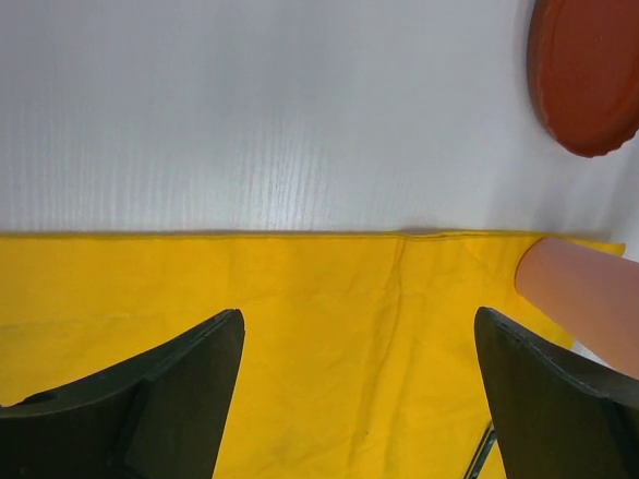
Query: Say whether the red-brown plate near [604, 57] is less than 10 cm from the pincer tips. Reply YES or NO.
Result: NO.
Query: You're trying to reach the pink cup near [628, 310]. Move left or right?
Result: right
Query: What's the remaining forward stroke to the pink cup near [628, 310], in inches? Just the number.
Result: 3.1
